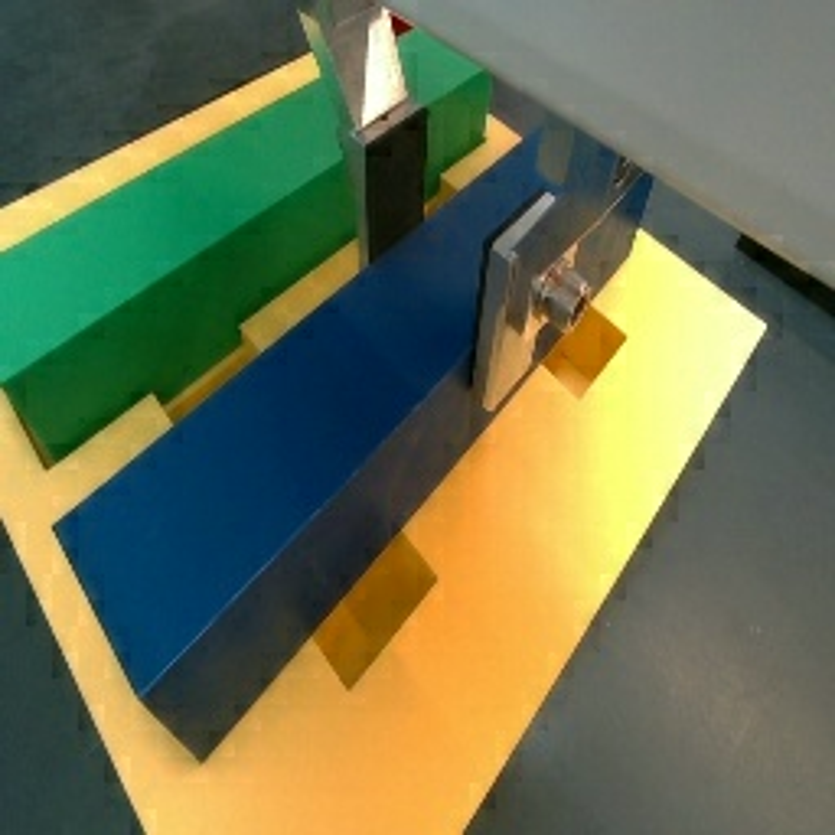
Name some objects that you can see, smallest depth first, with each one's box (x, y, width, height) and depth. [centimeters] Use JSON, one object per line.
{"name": "green rectangular block", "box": [0, 33, 489, 427], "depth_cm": 14.5}
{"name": "yellow board", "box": [0, 235, 763, 600], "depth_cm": 14.6}
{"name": "yellow board", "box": [0, 55, 320, 196], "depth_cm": 20.5}

